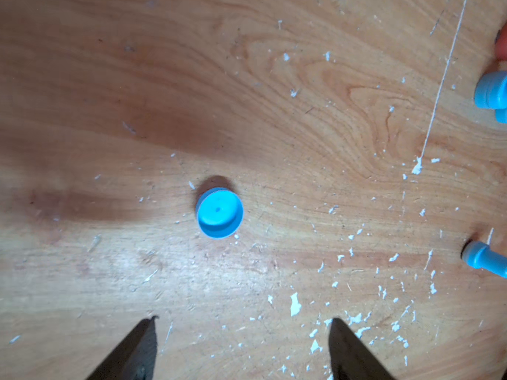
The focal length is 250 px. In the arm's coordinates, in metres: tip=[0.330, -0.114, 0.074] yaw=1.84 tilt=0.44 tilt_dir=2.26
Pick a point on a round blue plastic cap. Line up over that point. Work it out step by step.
Round blue plastic cap: at (219, 213)
Going straight down, the gripper lands at: (201, 254)
Offset right in the picture ≈ 0.011 m
Offset up in the picture ≈ 0.025 m
Picture right, in the arm's axes = (cos(yaw), sin(yaw)) = (cos(1.84), sin(1.84)) = (-0.266, 0.964)
Picture up, in the arm's axes = (-sin(yaw), cos(yaw)) = (-0.964, -0.266)
Move = offset right × picture right + offset up × picture up = 0.011 × (-0.266, 0.964) + 0.025 × (-0.964, -0.266) = (-0.027, 0.004) m
New position = tip + move = (0.330, -0.114) + (-0.027, 0.004) = (0.303, -0.110) m
Length of the move = √((-0.027)² + 0.004²) = 0.027 m
Lined up already (within 0.02 m)? 0.027 ≥ 0.02, so no
